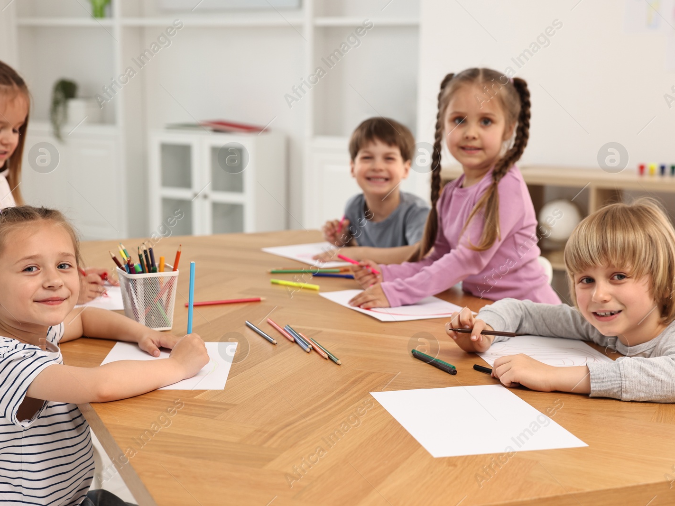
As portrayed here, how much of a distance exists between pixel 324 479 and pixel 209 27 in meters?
4.31

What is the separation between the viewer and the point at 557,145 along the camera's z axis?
3.39m

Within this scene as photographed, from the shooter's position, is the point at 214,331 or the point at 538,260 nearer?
the point at 214,331

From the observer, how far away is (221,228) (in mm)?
4373

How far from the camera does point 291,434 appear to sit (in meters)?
0.84

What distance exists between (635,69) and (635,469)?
2.84 m

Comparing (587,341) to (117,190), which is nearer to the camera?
(587,341)

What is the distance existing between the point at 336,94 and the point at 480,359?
3.34m

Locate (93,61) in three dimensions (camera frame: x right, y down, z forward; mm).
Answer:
(-1770, -1391, 4856)

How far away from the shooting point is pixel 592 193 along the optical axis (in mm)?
2966

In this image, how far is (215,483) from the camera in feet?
2.38

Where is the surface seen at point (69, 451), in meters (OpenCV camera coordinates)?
(-0.42, 0.31, 1.05)

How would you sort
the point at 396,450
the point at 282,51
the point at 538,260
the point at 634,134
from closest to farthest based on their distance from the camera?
1. the point at 396,450
2. the point at 538,260
3. the point at 634,134
4. the point at 282,51

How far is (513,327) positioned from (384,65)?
3.11m

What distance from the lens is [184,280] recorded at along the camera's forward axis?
1.62 m

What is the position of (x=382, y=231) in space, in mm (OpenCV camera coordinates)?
(144, -70, 2172)

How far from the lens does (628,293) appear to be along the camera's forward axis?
104cm

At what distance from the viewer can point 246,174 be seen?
4.18m

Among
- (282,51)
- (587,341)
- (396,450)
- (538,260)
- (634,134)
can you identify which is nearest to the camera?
(396,450)

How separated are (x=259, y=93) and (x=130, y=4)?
114 cm

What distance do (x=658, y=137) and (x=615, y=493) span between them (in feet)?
9.20

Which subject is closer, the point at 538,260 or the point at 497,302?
the point at 497,302

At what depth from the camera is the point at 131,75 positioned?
15.4 feet
